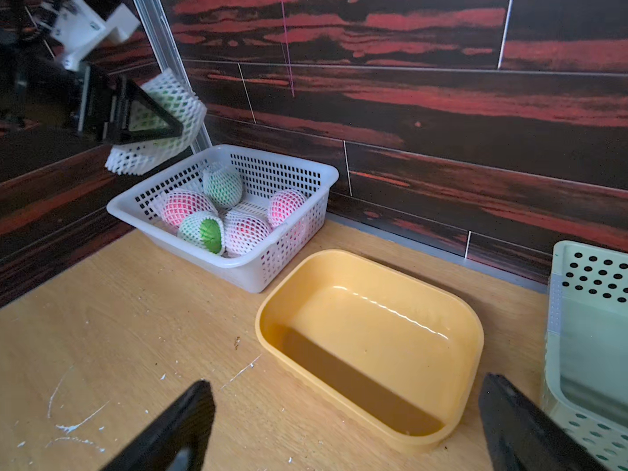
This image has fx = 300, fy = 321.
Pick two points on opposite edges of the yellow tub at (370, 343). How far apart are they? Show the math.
Actual size ≈ 16.7 cm
Edge pixels: (332, 402), (422, 280)
Size in pixels = √((422 − 332)² + (402 − 280)²) = 152 px
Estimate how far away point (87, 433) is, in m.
0.340
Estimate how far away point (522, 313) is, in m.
0.396
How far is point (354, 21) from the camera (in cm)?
39.6
